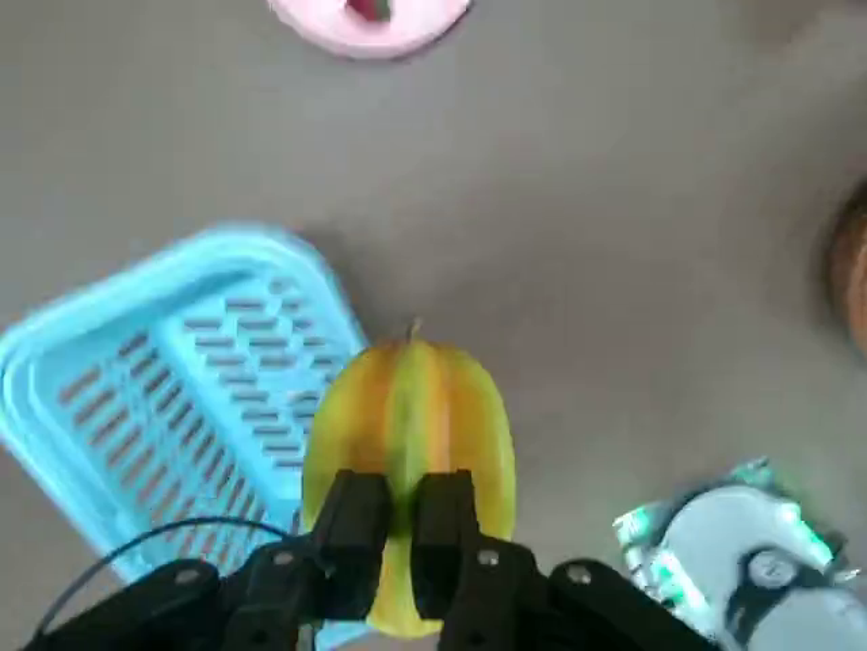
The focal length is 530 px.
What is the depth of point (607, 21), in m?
0.444
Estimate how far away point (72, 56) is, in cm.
41.7
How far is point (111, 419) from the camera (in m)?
0.401
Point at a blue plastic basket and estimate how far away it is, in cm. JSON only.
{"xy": [164, 389], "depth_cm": 46.9}
